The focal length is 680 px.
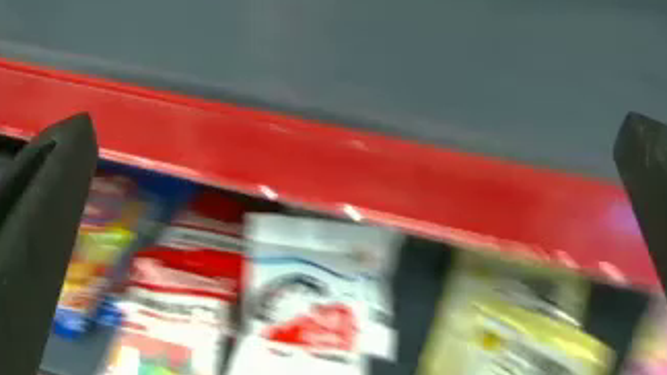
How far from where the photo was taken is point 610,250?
285 mm

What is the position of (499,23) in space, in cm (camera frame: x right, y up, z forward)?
(8.9, 8.9, 36.7)

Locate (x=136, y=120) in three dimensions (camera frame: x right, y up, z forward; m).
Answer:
(-0.097, 0.033, 0.324)

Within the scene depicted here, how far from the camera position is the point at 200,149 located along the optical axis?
321 millimetres

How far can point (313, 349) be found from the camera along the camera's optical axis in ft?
2.179

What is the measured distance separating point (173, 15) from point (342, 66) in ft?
0.348

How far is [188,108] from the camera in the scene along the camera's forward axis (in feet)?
1.031

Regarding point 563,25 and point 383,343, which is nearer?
point 563,25

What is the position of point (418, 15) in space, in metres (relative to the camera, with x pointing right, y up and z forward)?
(0.046, 0.095, 0.373)

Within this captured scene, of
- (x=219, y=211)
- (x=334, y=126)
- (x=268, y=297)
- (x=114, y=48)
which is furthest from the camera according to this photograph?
(x=219, y=211)

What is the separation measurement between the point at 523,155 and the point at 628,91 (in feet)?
0.255

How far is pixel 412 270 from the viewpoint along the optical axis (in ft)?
2.538

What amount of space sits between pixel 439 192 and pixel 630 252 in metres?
0.080

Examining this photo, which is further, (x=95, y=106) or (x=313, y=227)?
(x=313, y=227)

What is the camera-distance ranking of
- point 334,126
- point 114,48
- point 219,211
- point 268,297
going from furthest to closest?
point 219,211, point 268,297, point 114,48, point 334,126

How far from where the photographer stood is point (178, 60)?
1.103 feet

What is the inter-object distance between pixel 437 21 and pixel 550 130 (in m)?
0.102

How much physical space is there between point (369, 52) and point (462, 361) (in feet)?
1.385

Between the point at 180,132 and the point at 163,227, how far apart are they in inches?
19.49

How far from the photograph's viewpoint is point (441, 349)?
695 millimetres

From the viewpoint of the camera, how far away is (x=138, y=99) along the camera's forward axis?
31.9cm

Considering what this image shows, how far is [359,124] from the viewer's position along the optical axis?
29.9 centimetres

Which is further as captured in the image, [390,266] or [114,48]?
[390,266]
